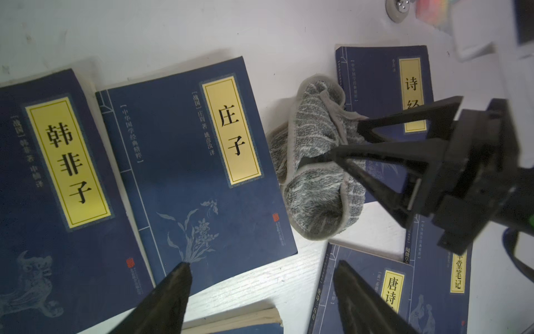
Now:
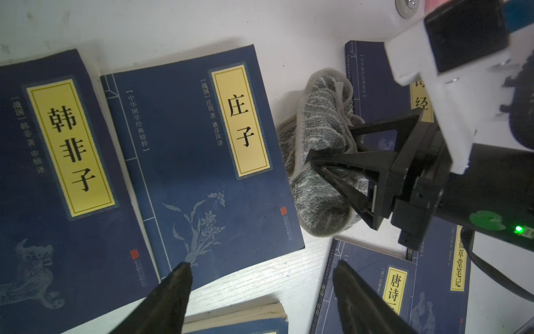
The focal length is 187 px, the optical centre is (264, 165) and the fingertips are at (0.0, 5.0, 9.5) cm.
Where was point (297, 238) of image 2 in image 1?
[290, 244]
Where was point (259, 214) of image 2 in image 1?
[252, 221]
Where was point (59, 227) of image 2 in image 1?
[58, 239]
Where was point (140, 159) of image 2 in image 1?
[135, 171]
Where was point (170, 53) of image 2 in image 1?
[163, 67]
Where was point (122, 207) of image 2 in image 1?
[118, 218]
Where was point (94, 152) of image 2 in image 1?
[89, 165]
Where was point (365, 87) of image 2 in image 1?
[357, 92]
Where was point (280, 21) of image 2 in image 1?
[269, 30]
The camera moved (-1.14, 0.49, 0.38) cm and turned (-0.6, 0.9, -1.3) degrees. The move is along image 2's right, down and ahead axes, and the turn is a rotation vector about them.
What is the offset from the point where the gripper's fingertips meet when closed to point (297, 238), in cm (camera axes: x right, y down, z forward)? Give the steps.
In image 1: (290, 244)
Lens distortion: small
With the camera's turn undone = (290, 244) rotated by (0.6, -0.9, 1.3) degrees = (285, 242)
Disparity in x = 285 - 297 = -12 px
Pixels from centre = 285 - 264 = 21 px
Depth = (focal length * move right - pixels from centre * move ahead) / disparity = (187 * (-1.14) - 21 * 0.38) / (-12) = (-213.18 - 7.98) / (-12) = -221.16 / (-12) = 18.4 cm
Right of the camera ~ 3.2 cm
Down from the camera ~ 6.7 cm
Offset = (right, down, depth) - fingertips = (3.2, 6.7, 18.4) - (0.0, 5.0, 9.5) = (3.2, 1.7, 8.9) cm
Would the fingertips close on that exact spot? no
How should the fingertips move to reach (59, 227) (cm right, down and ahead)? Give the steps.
In image 1: (58, 239)
Lens distortion: small
With the camera's turn undone = (58, 239) rotated by (0.6, -0.9, 1.3) degrees = (51, 233)
Disparity in x = 51 - 59 = -8 px, too small to triangulate
Depth by eye ~ 14.3 cm
Right of the camera ~ -15.8 cm
Down from the camera ~ 4.5 cm
Offset = (right, down, depth) - fingertips = (-15.8, 4.5, 14.3) - (0.0, 5.0, 9.5) = (-15.8, -0.5, 4.8) cm
Would the fingertips close on that exact spot? no
